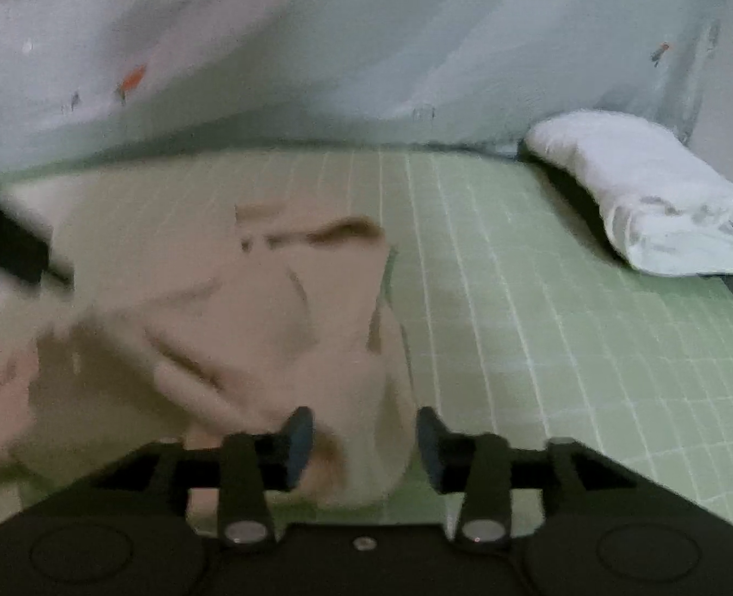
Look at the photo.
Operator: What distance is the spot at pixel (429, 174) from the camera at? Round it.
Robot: 0.53 meters
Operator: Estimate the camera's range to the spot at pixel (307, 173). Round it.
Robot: 0.52 meters
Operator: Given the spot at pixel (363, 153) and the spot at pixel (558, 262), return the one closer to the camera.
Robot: the spot at pixel (558, 262)
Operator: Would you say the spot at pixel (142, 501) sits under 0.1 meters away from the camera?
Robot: yes
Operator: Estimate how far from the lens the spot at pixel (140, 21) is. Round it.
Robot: 0.41 meters
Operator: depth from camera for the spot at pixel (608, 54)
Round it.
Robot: 0.45 meters
